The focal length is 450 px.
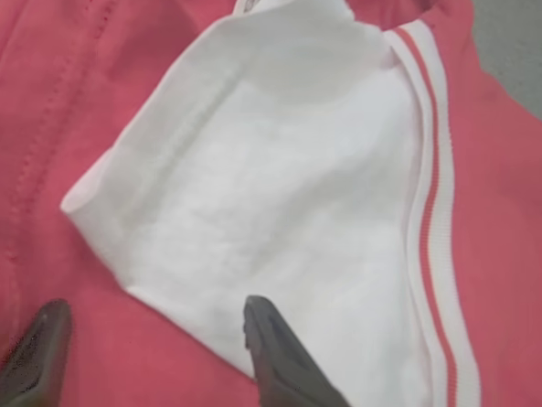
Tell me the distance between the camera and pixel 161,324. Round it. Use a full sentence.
Pixel 161,324 lies at roughly 4 inches from the camera.
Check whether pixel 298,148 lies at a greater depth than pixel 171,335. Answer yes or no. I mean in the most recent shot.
Yes.
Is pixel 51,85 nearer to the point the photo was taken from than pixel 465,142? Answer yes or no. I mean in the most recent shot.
Yes.
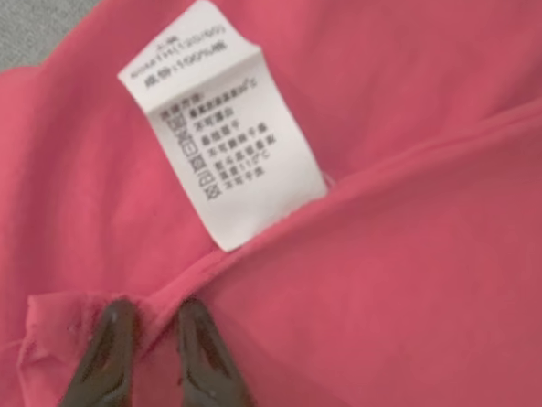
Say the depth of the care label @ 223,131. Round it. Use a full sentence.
By my estimate, the care label @ 223,131 is 4 inches from the camera.
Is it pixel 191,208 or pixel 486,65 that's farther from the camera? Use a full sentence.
In this photo, of pixel 191,208 and pixel 486,65, the more distant one is pixel 486,65.
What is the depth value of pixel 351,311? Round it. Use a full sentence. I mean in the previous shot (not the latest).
Along the camera's viewing axis, pixel 351,311 is 5 inches out.
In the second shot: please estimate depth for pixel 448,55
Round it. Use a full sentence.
Relative to the camera, pixel 448,55 sits at a depth of 5 inches.
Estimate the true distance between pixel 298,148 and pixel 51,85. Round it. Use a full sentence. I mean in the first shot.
The straight-line distance between pixel 298,148 and pixel 51,85 is 3 inches.
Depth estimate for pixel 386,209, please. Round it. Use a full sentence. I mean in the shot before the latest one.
From where the picture was taken, pixel 386,209 is about 6 inches away.
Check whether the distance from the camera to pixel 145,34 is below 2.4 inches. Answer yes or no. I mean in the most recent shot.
No.
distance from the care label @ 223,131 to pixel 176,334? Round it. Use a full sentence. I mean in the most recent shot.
The actual distance between the care label @ 223,131 and pixel 176,334 is close to 2 inches.
